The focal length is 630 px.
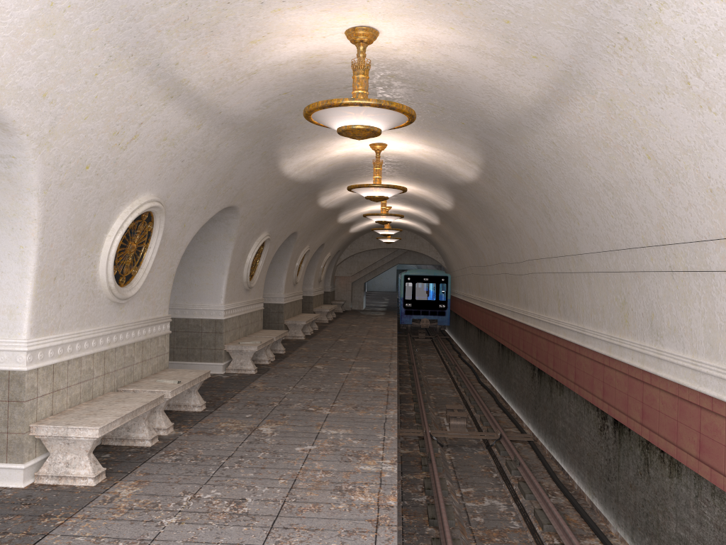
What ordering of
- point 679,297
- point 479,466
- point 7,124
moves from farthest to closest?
1. point 479,466
2. point 679,297
3. point 7,124

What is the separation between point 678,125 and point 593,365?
4.28m

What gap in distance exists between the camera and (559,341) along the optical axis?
379 inches

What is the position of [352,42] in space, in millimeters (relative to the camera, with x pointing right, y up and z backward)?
(-92, 2051, -5605)

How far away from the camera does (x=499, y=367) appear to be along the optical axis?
616 inches

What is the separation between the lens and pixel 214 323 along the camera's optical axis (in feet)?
37.0

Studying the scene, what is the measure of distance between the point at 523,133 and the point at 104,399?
208 inches

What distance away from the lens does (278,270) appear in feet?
56.5

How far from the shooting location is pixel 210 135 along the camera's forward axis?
22.9 ft

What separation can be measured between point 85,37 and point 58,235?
1973 mm

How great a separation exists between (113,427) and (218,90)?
3.27m

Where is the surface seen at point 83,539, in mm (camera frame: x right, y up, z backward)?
(-1903, -1817, -4279)

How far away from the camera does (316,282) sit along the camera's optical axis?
24.0 metres

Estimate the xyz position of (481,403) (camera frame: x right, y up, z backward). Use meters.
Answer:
(2.54, -2.82, -13.55)

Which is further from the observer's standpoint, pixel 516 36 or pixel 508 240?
pixel 508 240

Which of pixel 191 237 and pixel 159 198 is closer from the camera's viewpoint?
pixel 159 198

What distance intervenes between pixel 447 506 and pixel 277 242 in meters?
8.21

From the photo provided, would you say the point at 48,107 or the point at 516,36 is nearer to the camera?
the point at 48,107

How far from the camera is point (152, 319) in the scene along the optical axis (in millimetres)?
7935

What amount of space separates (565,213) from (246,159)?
4.24m

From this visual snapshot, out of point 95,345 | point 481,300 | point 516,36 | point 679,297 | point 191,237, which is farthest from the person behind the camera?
point 481,300

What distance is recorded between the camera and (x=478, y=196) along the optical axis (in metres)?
11.8

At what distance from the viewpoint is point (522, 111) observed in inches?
252
